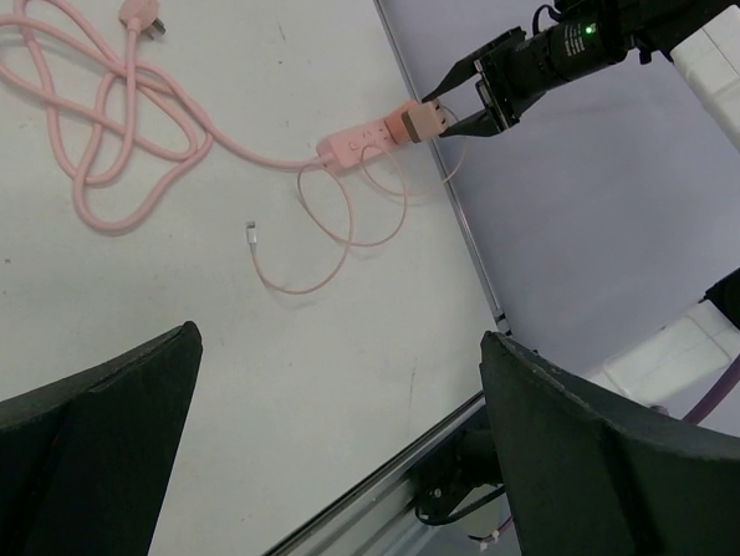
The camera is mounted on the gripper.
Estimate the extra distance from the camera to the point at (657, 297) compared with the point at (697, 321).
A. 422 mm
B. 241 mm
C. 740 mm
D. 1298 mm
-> B
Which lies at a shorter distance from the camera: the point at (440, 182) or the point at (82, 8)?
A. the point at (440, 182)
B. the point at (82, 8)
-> B
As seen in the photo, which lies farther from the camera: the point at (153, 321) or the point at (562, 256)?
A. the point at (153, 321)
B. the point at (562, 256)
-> B
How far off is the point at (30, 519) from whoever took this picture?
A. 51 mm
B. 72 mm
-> B
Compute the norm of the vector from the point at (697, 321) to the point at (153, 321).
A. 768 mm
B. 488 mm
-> B
